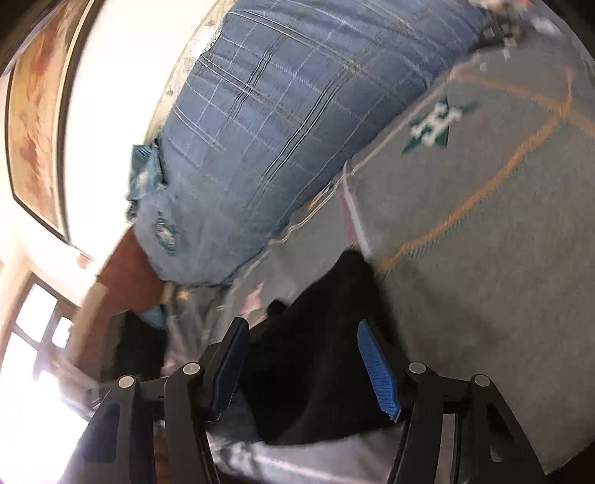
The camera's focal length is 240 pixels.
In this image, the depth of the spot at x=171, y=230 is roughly 68.4 cm.
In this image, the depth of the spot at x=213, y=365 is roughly 7.5 cm.
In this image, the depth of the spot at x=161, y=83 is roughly 62.0 cm.
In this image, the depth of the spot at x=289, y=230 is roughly 43.0 cm.
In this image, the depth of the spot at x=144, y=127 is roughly 71.6 cm.
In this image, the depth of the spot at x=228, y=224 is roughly 58.8 cm.
